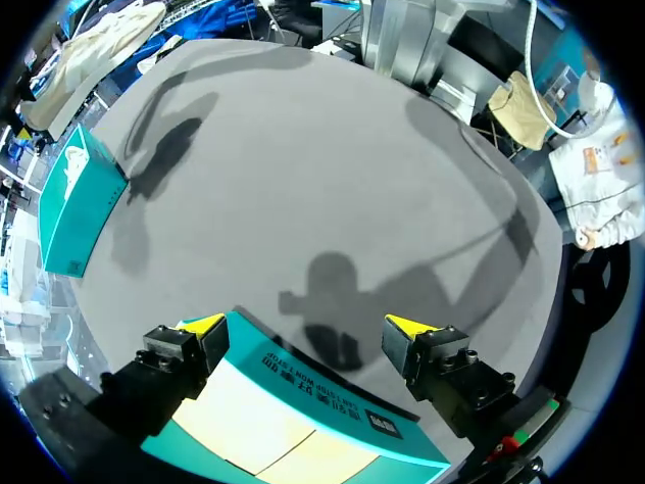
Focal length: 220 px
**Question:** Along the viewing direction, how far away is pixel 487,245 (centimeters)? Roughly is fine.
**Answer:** 32

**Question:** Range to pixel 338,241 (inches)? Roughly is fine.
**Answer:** 13

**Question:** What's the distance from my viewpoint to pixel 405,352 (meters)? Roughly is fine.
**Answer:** 0.08

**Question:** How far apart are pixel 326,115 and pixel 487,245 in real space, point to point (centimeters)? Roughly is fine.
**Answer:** 40

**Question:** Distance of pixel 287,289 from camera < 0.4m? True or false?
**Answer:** True.

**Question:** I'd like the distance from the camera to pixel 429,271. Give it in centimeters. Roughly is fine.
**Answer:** 31

